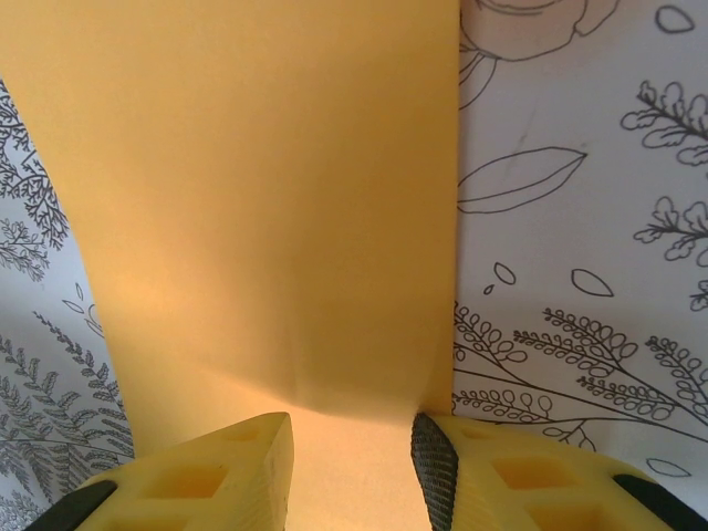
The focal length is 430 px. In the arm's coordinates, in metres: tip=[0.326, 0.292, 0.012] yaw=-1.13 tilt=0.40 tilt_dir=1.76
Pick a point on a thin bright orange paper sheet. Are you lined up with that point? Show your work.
Thin bright orange paper sheet: at (249, 155)
Spot straight below the gripper: (367, 421)
Offset right in the image ≈ -0.023 m
Offset up in the image ≈ 0.057 m
Image right, in the arm's axes = (cos(yaw), sin(yaw)) = (cos(-1.13), sin(-1.13)) = (0.427, -0.904)
Image up, in the arm's axes = (-sin(yaw), cos(yaw)) = (0.904, 0.427)
Move = offset right * image right + offset up * image up = -0.023 * (0.427, -0.904) + 0.057 * (0.904, 0.427) = (0.042, 0.045) m
Target = tip + move = (0.326, 0.292) + (0.042, 0.045) = (0.368, 0.337) m
Length of the move = sqrt(0.042^2 + 0.045^2) = 0.062 m
Lined up (within 0.02 m)? 0.062 >= 0.02, so no
